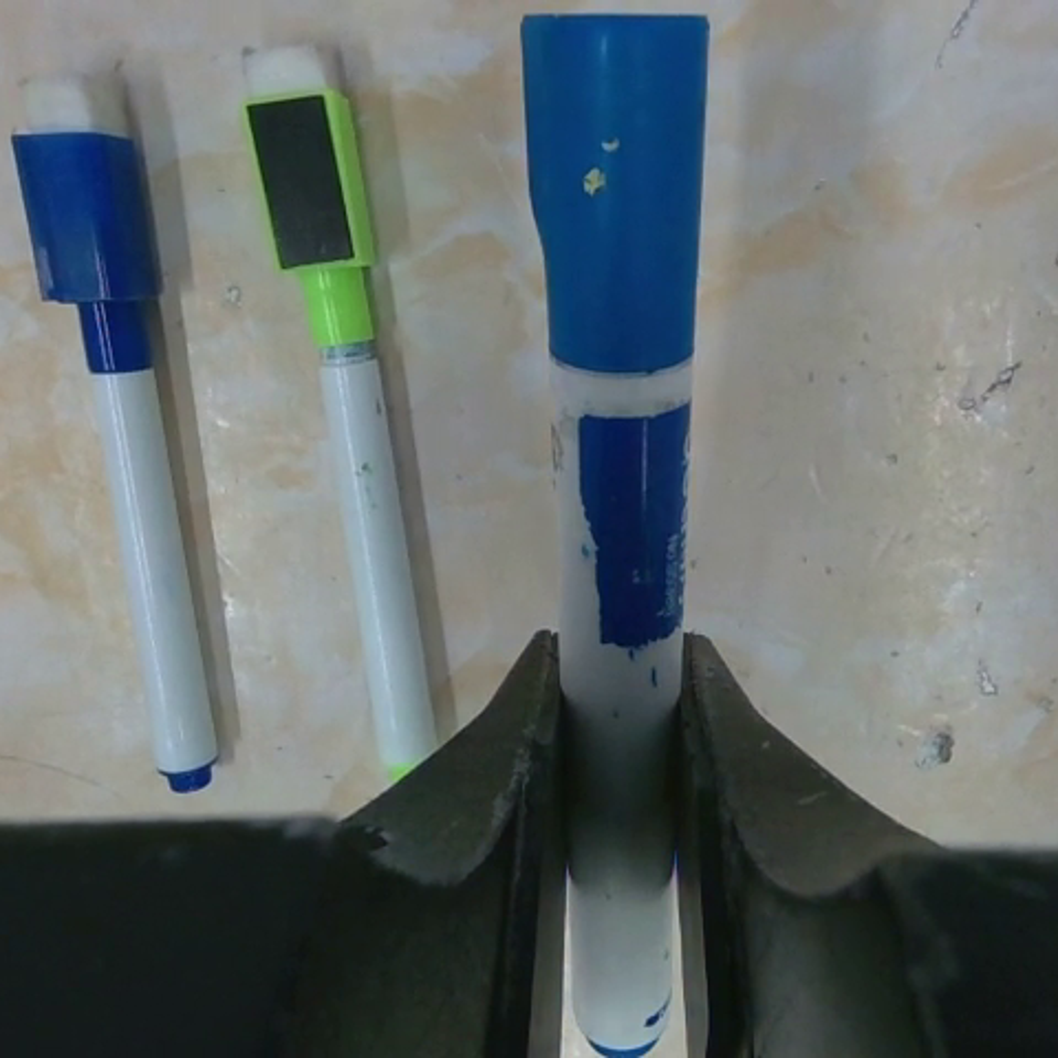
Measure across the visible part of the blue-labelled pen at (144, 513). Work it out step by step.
True size ≈ 11.0 cm
Endpoints: (62, 79), (197, 789)
Size in pixels = sqrt((197 - 62)^2 + (789 - 79)^2) = 723 px
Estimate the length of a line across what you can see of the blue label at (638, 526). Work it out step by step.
True size ≈ 1.1 cm
Endpoints: (589, 525), (684, 528)
Size in pixels = sqrt((684 - 589)^2 + (528 - 525)^2) = 95 px
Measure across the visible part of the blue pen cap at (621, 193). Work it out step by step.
True size ≈ 1.5 cm
Endpoints: (532, 193), (699, 193)
Size in pixels = 699 - 532 = 167 px
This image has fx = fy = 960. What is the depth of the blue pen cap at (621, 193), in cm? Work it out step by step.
Depth = focal length * true size / size in pixels = 960 * 1.5 / 167 = 8.6 cm
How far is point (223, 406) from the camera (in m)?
0.15
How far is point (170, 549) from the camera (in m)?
0.15
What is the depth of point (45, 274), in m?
0.13
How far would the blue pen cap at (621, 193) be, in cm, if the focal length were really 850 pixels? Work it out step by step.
Depth = focal length * true size / size in pixels = 850 * 1.5 / 167 = 7.6 cm
